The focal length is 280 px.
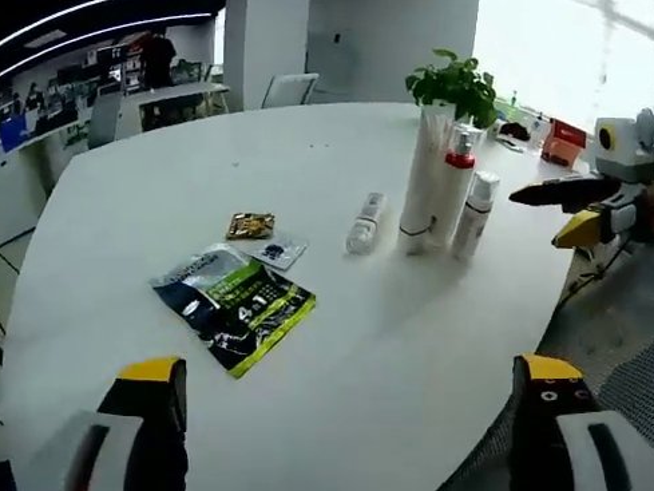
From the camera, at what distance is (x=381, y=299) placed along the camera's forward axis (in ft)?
0.97

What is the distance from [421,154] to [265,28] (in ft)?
9.56

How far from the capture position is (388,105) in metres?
1.44

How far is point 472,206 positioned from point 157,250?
40.7 centimetres

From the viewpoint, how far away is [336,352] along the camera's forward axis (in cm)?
24.2

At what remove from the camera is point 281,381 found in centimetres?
21.5

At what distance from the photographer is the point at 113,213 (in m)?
0.40

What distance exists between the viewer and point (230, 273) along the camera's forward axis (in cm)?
30.9

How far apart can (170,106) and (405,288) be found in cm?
343.2

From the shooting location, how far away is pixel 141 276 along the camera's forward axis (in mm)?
293

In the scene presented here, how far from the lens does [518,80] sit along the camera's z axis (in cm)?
167.3

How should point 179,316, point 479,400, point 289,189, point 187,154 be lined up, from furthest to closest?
1. point 187,154
2. point 289,189
3. point 179,316
4. point 479,400

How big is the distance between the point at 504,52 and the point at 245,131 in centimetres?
233.8

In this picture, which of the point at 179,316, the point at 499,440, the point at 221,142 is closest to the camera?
the point at 499,440

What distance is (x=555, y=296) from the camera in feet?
0.97

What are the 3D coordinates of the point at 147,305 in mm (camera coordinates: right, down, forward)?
(-197, 67, 260)

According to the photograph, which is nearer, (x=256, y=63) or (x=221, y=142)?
(x=221, y=142)

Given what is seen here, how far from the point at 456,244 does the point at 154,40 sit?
15.001 feet

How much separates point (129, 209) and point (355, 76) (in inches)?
127.12

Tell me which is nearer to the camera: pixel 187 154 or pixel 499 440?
pixel 499 440

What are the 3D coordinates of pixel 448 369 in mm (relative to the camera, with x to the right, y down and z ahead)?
(110, 116, 225)

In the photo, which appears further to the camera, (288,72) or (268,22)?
(288,72)

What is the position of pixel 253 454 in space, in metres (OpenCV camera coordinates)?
(-0.056, 0.153, 0.161)
